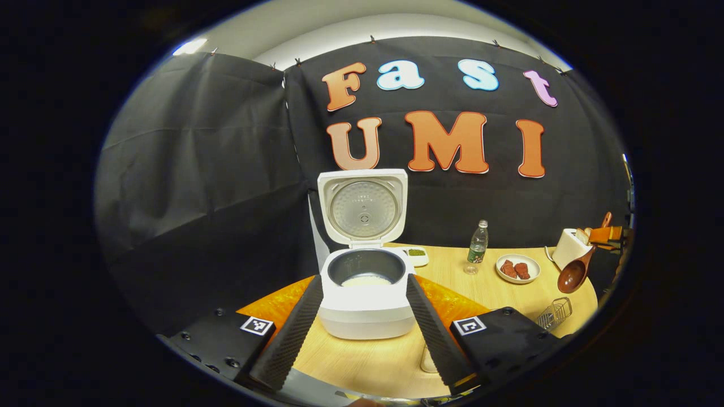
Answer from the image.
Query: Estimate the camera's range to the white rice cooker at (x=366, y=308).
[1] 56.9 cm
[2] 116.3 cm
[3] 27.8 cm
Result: [3]
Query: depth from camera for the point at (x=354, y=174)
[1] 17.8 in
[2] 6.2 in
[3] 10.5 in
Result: [1]
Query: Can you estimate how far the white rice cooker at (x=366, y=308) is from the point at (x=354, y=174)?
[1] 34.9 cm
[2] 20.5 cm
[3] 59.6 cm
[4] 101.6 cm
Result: [1]
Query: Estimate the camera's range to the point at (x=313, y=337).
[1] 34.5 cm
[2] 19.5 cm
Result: [1]
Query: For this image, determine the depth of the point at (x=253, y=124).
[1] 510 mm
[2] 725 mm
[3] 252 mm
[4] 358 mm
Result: [2]
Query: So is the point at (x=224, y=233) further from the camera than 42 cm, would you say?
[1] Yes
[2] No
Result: [1]
